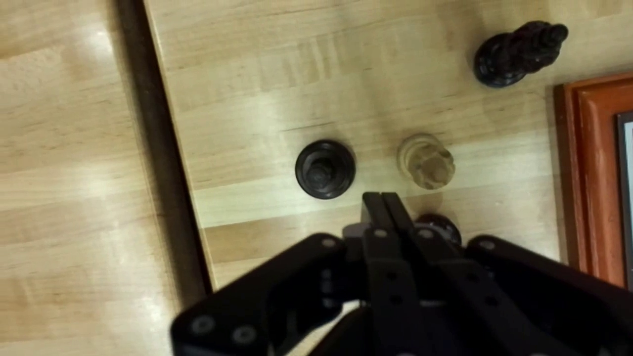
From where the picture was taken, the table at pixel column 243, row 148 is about 0.231 meters away.
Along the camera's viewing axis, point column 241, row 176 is 0.235 meters out.
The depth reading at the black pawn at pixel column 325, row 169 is 0.210 meters.
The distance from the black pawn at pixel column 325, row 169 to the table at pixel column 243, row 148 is 0.058 meters.
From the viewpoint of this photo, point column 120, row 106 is 0.239 meters away.
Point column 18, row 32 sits 0.241 meters from the camera.
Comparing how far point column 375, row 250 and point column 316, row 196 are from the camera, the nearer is point column 375, row 250.
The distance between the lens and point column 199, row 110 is 0.232 meters.
